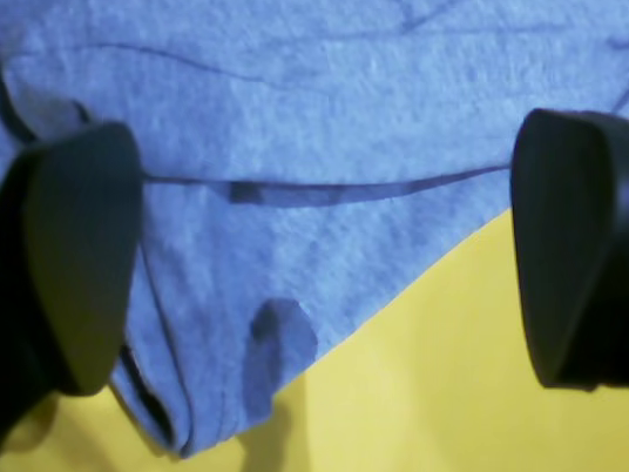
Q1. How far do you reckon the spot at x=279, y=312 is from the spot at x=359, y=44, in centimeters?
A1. Approximately 11.2 cm.

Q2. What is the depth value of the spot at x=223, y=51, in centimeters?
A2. Close to 22.9 cm.

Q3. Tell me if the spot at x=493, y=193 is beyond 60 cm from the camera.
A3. No

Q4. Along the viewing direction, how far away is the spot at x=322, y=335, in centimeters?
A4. 21.6 cm, roughly.

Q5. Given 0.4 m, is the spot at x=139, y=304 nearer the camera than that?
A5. Yes

